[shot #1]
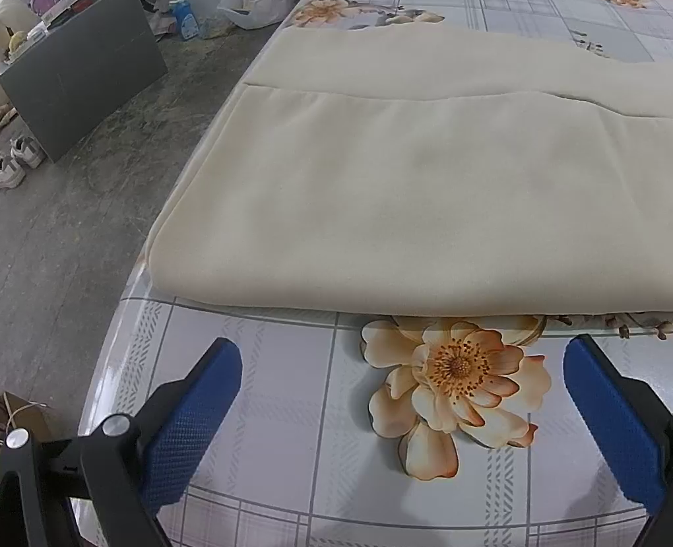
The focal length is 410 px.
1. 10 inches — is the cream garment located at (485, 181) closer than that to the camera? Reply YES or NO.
YES
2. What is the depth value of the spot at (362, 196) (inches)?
8.7 inches
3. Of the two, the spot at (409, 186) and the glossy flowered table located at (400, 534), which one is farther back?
the spot at (409, 186)
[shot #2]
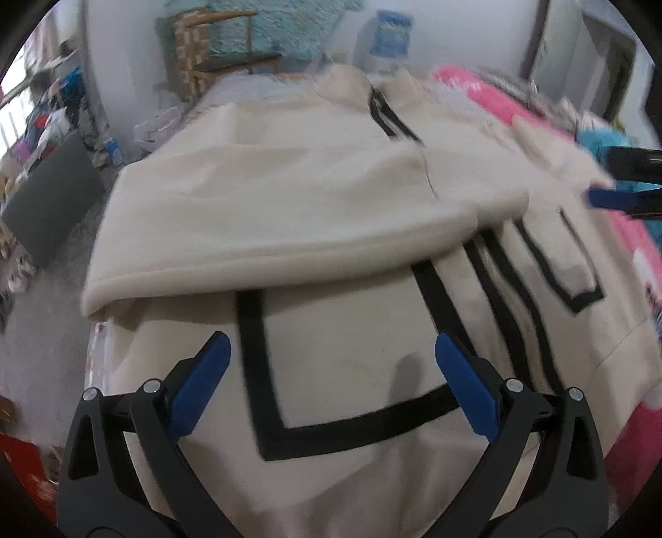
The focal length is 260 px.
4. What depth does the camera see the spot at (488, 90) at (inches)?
18.0 inches
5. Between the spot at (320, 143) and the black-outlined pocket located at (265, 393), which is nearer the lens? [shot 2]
the black-outlined pocket located at (265, 393)
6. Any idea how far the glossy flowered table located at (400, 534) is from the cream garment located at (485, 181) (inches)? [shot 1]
7.3 inches
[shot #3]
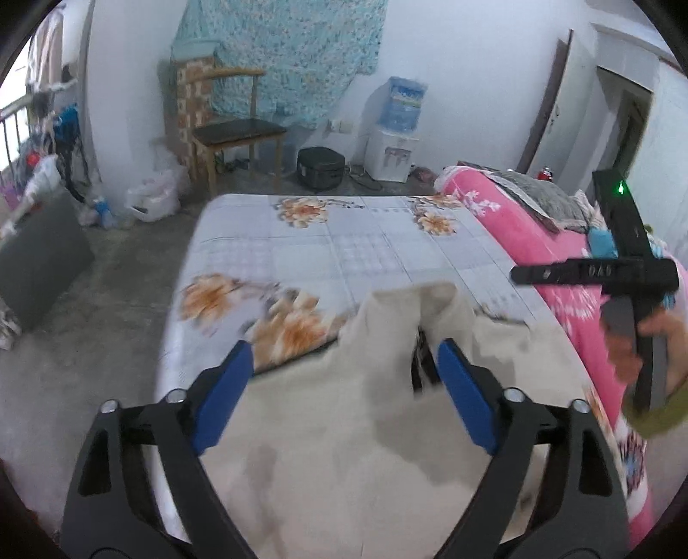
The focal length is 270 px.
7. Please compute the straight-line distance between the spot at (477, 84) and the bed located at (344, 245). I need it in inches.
79.0 inches
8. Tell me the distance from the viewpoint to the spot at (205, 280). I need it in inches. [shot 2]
4.4 inches
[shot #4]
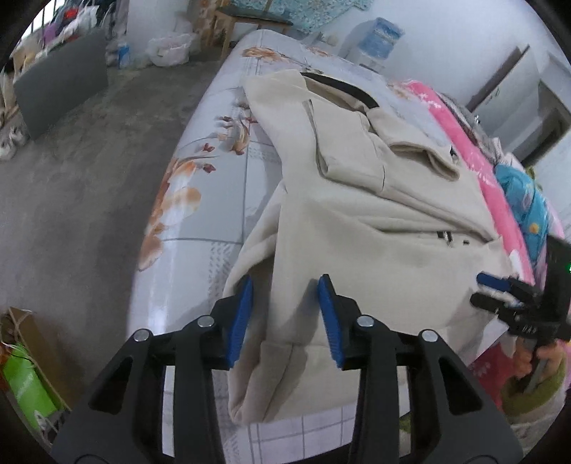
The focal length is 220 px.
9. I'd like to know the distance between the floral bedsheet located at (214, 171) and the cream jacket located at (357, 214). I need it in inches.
4.6 inches
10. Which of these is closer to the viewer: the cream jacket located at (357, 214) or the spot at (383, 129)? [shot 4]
the cream jacket located at (357, 214)
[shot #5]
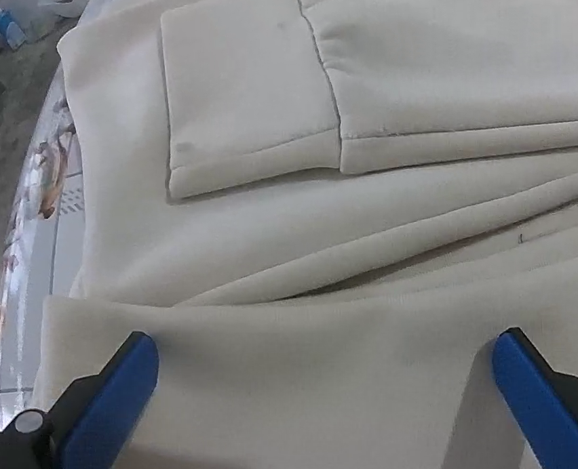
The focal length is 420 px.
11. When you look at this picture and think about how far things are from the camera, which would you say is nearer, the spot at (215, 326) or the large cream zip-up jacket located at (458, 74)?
the spot at (215, 326)
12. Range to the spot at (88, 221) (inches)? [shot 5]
5.6 inches
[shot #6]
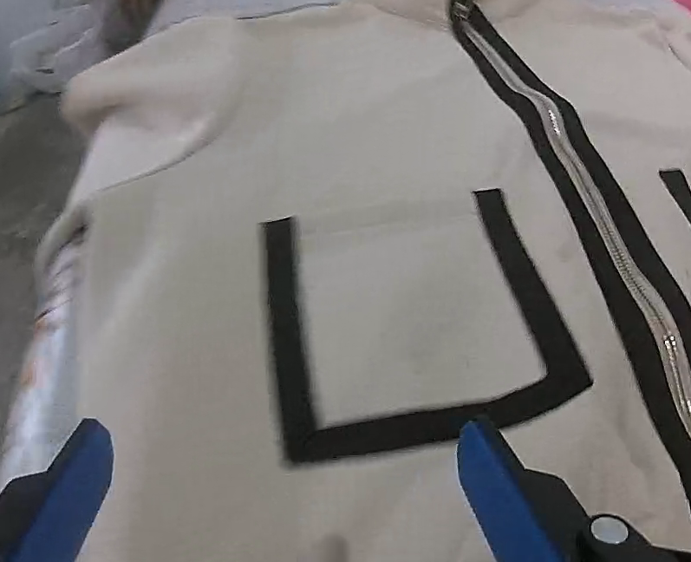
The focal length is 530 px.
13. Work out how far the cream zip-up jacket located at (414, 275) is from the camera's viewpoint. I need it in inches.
9.0 inches
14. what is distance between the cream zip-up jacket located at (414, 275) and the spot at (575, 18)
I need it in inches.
13.2 inches
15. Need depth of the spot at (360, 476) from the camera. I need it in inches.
6.8 inches
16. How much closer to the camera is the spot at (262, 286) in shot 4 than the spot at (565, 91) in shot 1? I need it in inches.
3.7 inches
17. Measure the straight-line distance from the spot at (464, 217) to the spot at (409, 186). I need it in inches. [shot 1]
1.4 inches
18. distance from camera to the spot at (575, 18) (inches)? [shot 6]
15.7 inches
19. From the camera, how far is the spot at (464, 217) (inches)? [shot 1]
7.9 inches
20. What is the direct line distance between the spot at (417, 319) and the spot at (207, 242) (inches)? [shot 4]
7.0 inches
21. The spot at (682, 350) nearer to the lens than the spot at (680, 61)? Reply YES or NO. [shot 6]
YES
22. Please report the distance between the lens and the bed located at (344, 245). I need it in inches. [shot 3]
16.8 inches
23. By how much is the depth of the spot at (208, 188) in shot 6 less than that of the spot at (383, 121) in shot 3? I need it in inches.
51.8 inches
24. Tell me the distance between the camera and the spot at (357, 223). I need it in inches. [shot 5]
4.9 inches
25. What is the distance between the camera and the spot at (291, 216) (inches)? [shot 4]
5.3 inches
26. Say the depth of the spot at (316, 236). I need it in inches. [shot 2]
5.6 inches
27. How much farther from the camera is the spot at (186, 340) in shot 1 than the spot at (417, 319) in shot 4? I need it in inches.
2.7 inches
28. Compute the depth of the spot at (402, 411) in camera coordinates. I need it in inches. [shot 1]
7.3 inches
